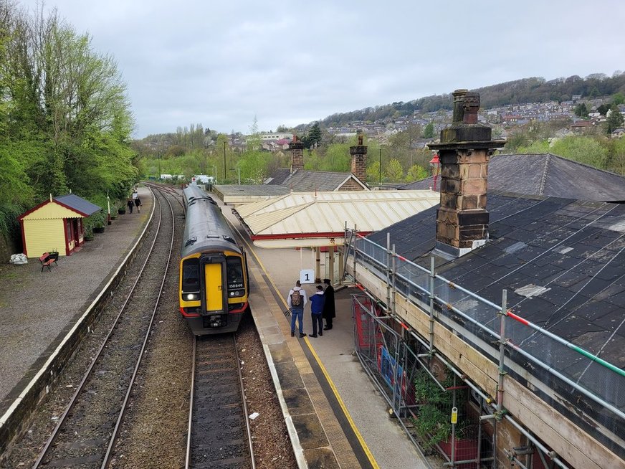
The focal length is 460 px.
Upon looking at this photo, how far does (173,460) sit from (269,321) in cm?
589

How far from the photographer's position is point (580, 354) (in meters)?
4.16

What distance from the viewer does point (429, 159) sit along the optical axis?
63219 millimetres

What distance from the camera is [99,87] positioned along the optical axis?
29.0 metres

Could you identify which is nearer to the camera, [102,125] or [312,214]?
[312,214]

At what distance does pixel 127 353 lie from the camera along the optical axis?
11.4m

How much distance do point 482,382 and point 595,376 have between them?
1687 mm

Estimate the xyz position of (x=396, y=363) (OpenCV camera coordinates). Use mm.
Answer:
(1452, 2249, 8008)

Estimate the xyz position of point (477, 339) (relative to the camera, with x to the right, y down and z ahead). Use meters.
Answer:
(2.04, 1.30, 5.69)

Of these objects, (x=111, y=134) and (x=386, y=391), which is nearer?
(x=386, y=391)

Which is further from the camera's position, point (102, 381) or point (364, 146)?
point (364, 146)

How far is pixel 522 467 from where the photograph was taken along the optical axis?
4.70 metres

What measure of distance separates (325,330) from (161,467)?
604cm

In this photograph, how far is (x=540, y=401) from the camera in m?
4.49

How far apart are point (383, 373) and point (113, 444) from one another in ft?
16.6

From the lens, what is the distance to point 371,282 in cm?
970

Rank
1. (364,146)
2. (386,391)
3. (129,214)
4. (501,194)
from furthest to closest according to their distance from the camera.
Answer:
(129,214)
(364,146)
(501,194)
(386,391)

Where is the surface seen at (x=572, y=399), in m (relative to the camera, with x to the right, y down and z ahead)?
(2.33, 1.48, 4.13)

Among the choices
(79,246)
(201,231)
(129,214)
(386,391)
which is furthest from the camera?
(129,214)

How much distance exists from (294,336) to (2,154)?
552 inches

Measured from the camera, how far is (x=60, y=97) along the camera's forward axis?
27422mm

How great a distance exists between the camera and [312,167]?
2514 inches

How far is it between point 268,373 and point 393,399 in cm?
320
